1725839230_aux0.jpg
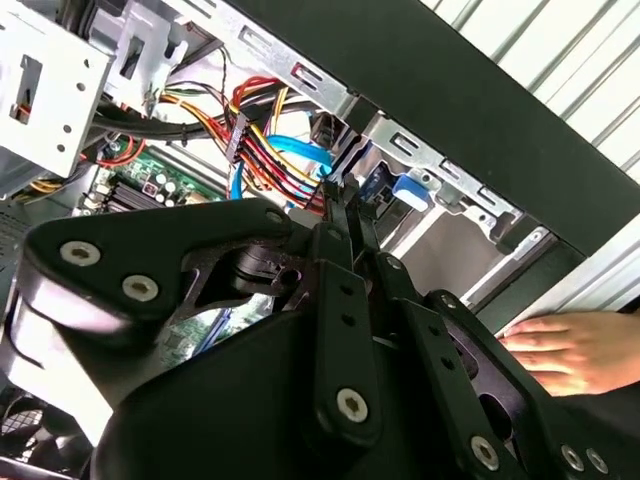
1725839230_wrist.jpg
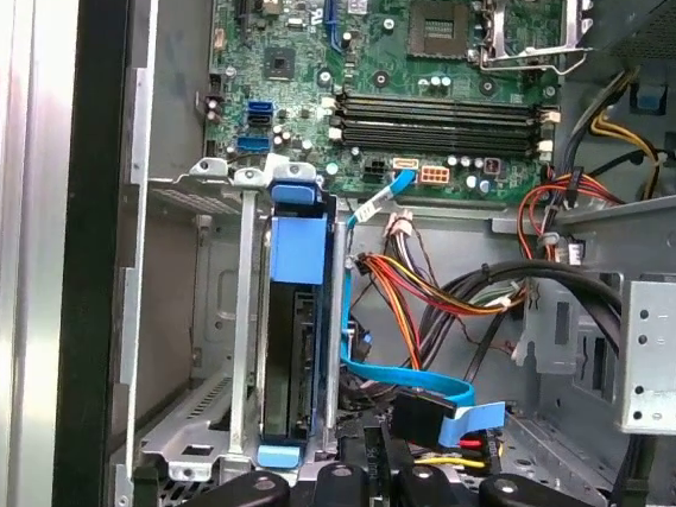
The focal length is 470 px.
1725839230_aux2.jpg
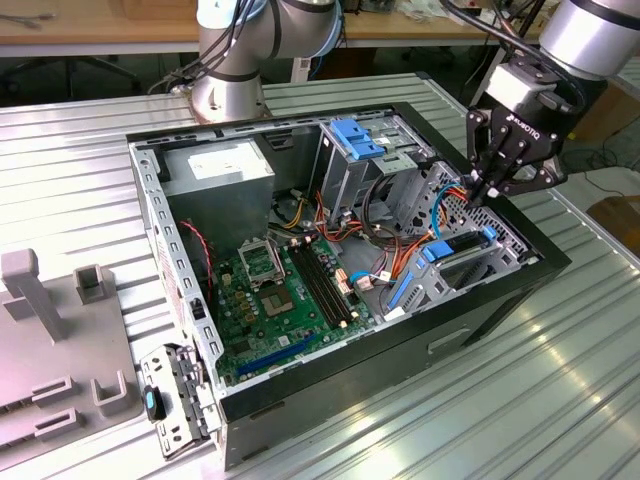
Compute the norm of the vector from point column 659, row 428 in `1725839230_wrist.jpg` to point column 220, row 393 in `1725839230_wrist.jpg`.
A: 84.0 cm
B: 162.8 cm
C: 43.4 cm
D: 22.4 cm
D: 22.4 cm
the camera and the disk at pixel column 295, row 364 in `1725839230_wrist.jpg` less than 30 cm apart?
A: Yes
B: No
A: Yes
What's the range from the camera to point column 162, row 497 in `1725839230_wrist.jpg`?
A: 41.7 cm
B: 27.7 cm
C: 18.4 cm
C: 18.4 cm
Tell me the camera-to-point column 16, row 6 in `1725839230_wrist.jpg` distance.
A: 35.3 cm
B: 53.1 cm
A: 35.3 cm
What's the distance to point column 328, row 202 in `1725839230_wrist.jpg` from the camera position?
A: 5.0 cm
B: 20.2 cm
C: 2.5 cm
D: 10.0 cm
B: 20.2 cm
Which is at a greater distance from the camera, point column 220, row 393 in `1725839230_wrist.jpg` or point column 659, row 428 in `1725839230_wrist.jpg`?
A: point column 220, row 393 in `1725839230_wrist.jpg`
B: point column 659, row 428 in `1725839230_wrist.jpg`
A: point column 220, row 393 in `1725839230_wrist.jpg`
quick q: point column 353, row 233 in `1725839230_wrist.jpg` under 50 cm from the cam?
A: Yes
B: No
A: Yes
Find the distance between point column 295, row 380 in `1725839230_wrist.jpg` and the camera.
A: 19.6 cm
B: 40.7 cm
A: 19.6 cm
